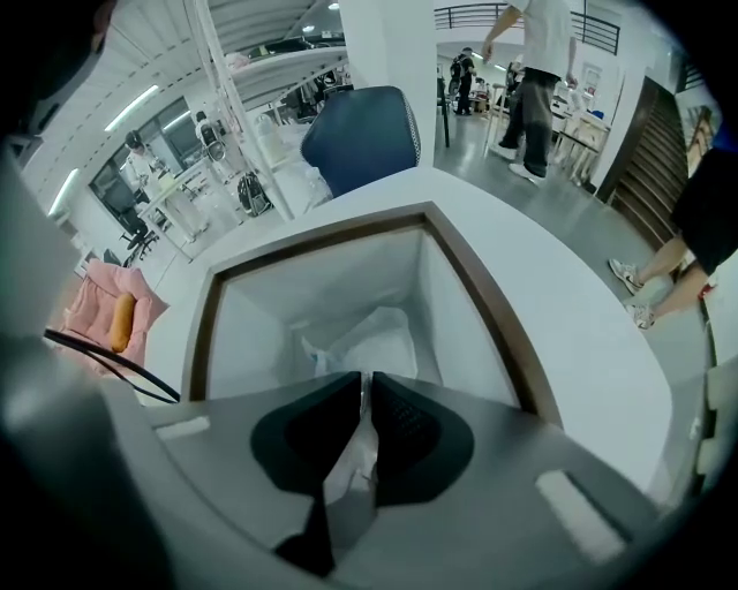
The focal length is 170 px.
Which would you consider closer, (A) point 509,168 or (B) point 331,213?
(B) point 331,213

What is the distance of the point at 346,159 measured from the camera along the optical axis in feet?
1.601

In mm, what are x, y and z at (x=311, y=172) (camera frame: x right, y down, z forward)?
(-138, -280, 363)

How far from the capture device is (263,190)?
149.6 cm

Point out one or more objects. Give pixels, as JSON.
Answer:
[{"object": "open box", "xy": [313, 248]}]

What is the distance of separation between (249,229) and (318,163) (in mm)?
1381

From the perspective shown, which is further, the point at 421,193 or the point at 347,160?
the point at 347,160

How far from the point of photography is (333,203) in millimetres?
256

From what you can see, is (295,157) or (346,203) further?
(295,157)

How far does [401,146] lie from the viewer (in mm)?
382

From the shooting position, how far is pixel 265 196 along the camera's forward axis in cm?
152.9

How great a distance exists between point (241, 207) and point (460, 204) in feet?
7.970

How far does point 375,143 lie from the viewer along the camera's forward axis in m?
0.414

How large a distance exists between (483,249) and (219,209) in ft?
10.696

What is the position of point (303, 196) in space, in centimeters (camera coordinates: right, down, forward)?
(-32.0, -45.2, 76.7)

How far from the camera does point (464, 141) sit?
143.0 cm

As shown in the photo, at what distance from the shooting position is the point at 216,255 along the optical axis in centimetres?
140.5

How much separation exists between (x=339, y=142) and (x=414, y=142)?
0.260 m
